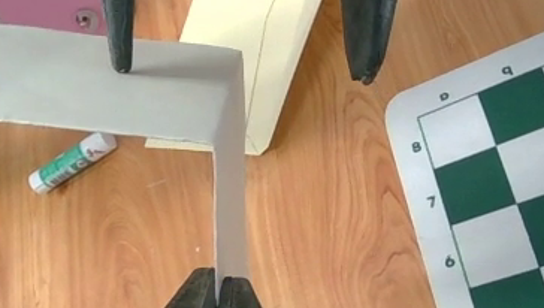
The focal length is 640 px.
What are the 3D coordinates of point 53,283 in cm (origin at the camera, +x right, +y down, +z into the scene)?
(-17.6, 10.4, 50.0)

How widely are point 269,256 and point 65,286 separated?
184 mm

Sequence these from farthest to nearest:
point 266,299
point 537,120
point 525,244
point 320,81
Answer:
point 320,81 → point 266,299 → point 537,120 → point 525,244

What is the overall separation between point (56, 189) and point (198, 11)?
0.193 meters

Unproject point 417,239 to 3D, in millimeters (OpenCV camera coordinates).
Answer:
(83, 50, 368)

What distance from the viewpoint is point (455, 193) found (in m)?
0.369

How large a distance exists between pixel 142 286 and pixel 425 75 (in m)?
0.241

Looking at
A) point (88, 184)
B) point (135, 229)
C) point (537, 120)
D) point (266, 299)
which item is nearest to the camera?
point (537, 120)

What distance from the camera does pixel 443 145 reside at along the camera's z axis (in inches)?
15.15

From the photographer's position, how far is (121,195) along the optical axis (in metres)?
0.501

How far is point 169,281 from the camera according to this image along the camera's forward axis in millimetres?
445

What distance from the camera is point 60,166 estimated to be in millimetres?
525

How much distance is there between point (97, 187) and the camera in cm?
51.9

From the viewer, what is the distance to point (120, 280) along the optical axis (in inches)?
18.40

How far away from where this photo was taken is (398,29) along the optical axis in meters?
0.435

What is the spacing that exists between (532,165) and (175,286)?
242mm

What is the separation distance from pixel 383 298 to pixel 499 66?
0.152m

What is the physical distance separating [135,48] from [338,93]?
27.4 cm

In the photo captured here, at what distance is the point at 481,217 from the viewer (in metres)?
0.356

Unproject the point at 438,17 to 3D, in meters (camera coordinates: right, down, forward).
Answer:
(0.106, -0.087, 0.424)

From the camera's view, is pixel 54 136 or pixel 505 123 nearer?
pixel 505 123

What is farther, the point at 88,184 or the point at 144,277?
the point at 88,184

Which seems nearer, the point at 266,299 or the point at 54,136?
the point at 266,299
